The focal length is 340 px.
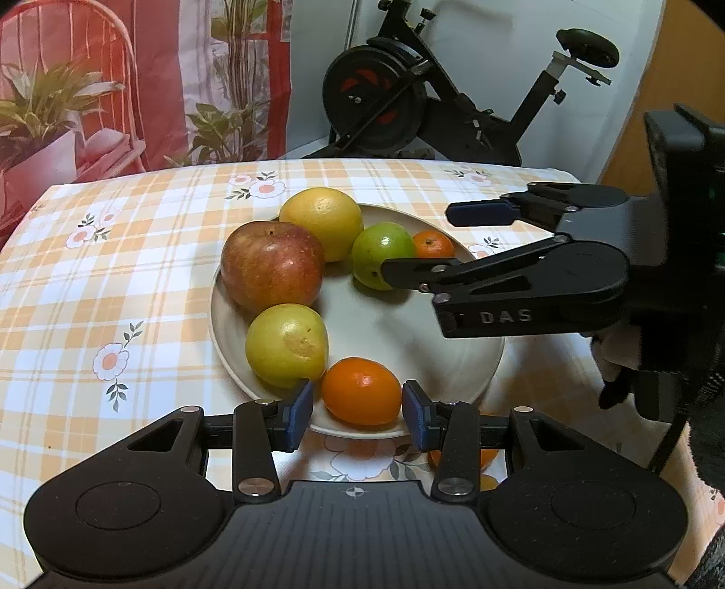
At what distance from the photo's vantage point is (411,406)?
122 mm

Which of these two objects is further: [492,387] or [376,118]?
[376,118]

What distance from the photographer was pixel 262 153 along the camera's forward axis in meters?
0.88

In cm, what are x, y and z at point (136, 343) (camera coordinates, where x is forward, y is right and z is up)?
(20.2, -15.3, -2.6)

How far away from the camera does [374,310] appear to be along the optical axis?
0.783 feet

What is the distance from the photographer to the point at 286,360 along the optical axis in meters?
0.17

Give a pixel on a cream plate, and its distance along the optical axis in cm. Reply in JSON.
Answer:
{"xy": [453, 362], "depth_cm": 21.4}

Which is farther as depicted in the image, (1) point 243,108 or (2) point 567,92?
(2) point 567,92

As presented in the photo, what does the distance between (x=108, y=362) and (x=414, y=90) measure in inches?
48.85

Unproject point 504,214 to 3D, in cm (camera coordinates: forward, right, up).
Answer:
(21.3, 10.3, 6.4)

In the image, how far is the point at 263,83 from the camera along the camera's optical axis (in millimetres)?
720

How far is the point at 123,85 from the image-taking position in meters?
0.39

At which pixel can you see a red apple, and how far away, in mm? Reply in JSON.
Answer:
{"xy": [271, 267], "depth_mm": 184}

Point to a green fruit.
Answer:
[380, 260]

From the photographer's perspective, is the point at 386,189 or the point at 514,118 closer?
the point at 386,189

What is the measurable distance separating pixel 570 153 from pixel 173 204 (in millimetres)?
1401

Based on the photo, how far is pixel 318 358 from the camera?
0.572ft

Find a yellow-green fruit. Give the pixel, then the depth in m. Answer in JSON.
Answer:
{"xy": [286, 345], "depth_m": 0.167}

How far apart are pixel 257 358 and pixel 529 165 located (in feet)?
4.77

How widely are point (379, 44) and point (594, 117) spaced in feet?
2.85

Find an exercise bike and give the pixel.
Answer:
(453, 99)

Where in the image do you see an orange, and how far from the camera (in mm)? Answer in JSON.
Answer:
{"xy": [361, 397], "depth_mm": 157}

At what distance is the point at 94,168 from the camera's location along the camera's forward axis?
41.9 cm
